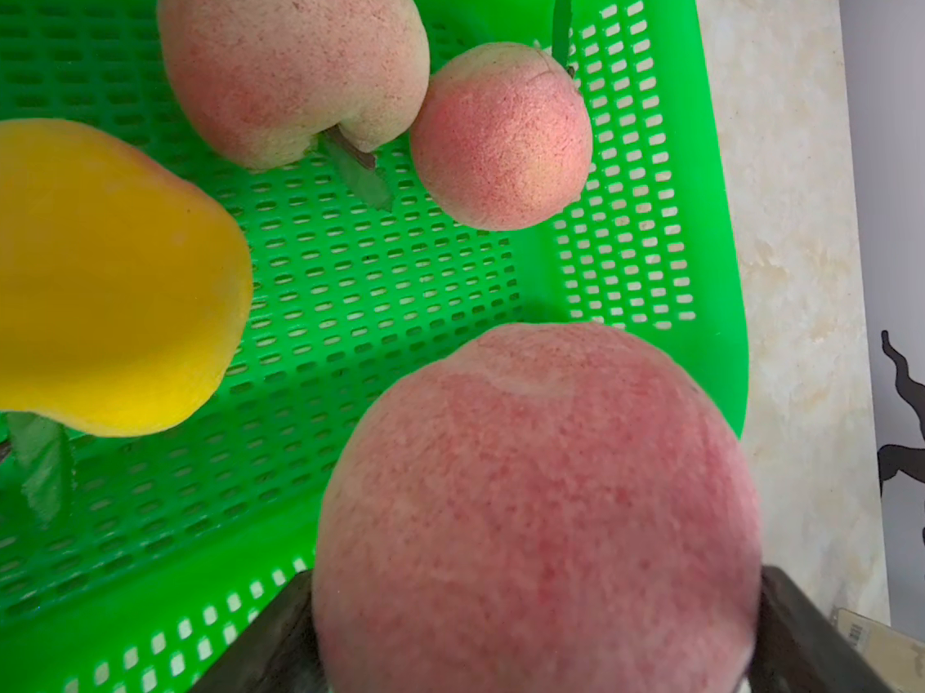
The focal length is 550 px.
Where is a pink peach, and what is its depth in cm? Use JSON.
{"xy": [536, 544], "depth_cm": 7.1}
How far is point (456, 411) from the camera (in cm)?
8.0
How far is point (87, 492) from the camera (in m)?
0.174
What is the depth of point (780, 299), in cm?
44.5
